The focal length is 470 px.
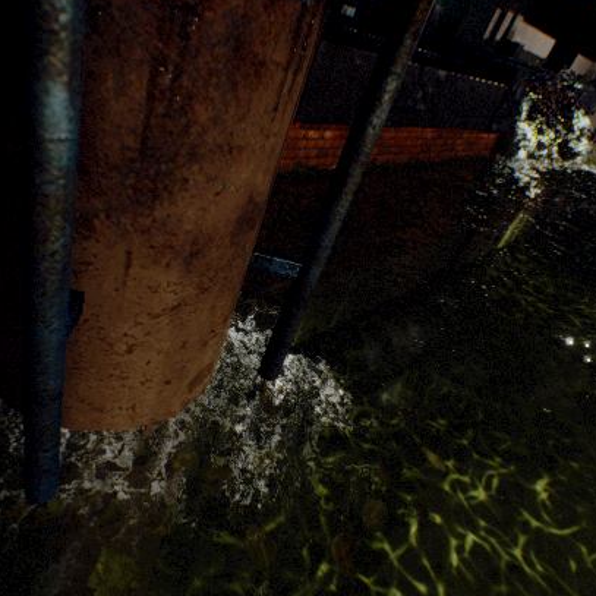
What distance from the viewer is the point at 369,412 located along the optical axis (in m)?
8.01

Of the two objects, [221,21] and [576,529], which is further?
[576,529]

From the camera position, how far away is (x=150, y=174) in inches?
45.3

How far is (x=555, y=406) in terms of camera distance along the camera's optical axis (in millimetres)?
10908

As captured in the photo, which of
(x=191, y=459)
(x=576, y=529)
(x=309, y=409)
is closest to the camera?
(x=191, y=459)

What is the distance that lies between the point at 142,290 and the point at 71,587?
1891mm

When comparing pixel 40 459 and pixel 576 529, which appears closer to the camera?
pixel 40 459

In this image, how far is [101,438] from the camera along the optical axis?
5.43 ft

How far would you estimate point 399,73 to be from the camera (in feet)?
4.91

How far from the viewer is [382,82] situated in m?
1.50

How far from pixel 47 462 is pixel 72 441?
0.39 metres

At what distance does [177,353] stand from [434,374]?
8782mm

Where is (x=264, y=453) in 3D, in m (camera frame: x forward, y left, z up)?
(1.83, 0.14, -0.62)

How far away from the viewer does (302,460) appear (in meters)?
6.64

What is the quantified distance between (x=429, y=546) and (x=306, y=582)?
2.10 m

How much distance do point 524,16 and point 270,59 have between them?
46.7 ft

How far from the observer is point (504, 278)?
48.0 ft

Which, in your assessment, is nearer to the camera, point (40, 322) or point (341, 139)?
point (40, 322)

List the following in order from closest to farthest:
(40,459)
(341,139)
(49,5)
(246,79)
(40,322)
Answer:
(49,5) → (40,322) → (246,79) → (40,459) → (341,139)

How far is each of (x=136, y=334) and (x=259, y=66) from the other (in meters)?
0.84

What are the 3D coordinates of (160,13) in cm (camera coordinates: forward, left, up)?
(97, 29, 58)

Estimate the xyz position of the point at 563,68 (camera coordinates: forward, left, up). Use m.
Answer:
(16.91, -8.71, 7.62)

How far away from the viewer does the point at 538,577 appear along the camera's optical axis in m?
6.95
